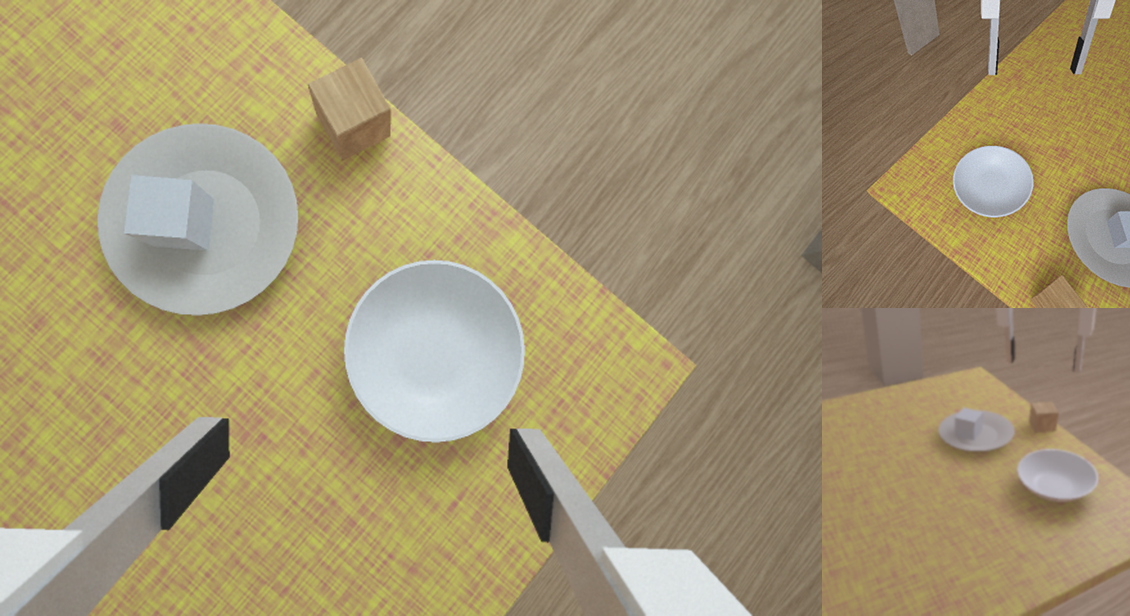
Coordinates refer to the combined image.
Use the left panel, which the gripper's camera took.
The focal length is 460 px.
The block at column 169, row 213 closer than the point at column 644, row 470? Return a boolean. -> True
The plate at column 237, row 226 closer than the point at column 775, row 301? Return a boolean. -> True
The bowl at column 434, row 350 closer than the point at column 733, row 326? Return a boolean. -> True
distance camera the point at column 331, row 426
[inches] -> Around 16.6 in
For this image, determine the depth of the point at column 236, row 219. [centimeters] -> Around 43.0 cm
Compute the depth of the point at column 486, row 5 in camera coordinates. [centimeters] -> Around 114.1 cm
